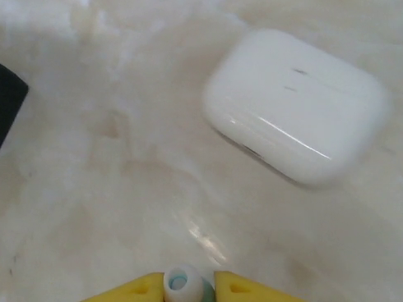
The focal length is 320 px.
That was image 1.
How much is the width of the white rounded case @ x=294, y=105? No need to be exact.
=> 58 mm
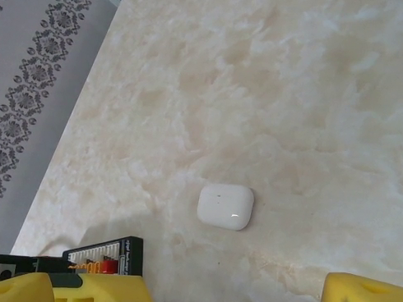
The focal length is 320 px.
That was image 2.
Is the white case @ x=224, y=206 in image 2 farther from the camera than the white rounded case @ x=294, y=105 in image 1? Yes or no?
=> yes
